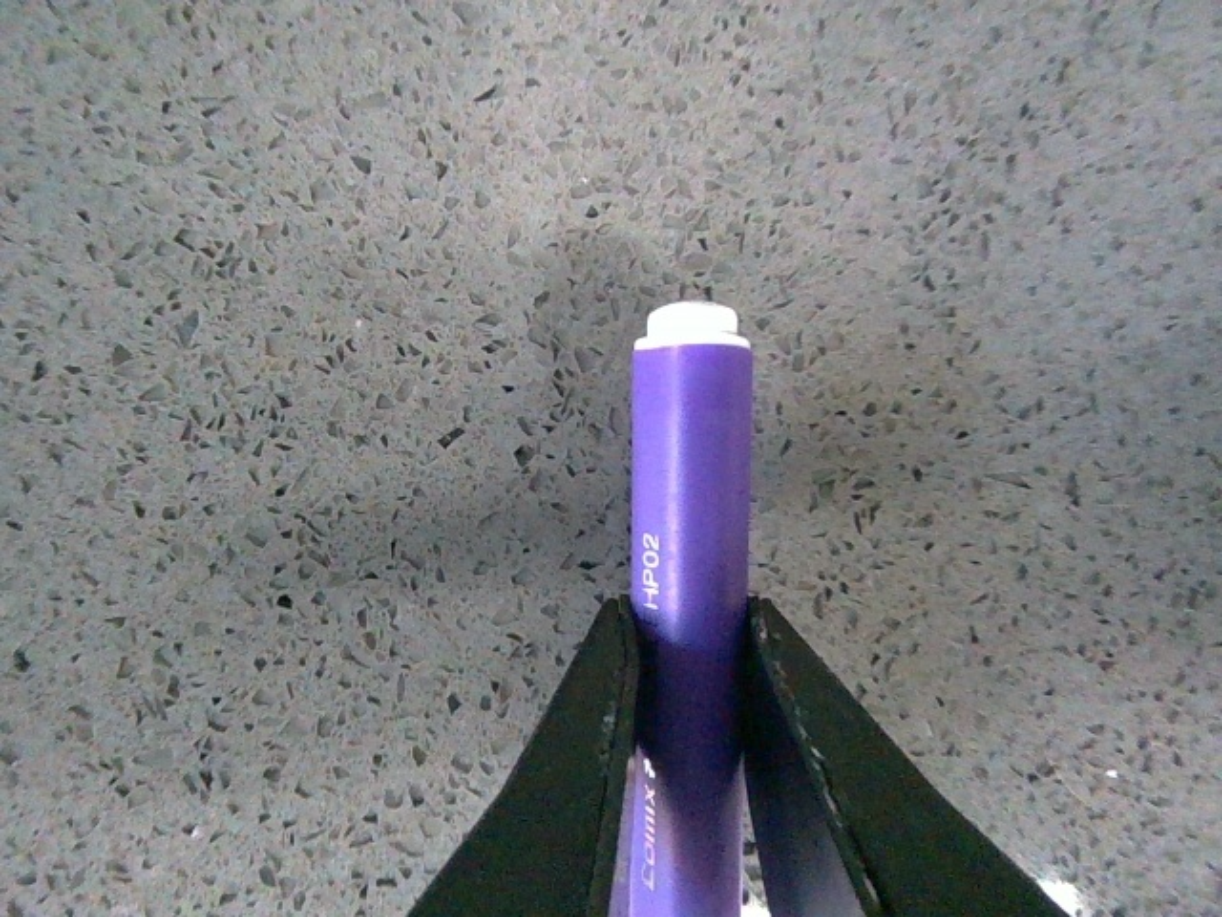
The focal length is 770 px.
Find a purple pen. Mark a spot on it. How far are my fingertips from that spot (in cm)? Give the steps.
Where the fingertips would meet: pixel (677, 630), depth ~ 10.2 cm
Purple pen: pixel (690, 358), depth ~ 9.0 cm
Ahead = object depth - fingertip depth = 9.0 - 10.2 = -1.2 cm
Right of the fingertips ~ 0.1 cm
Down from the fingertips ~ -3.5 cm
Distance = sqrt(ahead**2 + right**2 + down**2) = sqrt((-1.2)**2 + 0.1**2 + (-3.5)**2) = 3.7 cm
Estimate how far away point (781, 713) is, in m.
0.076
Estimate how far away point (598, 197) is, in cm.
11.7
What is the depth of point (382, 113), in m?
0.114
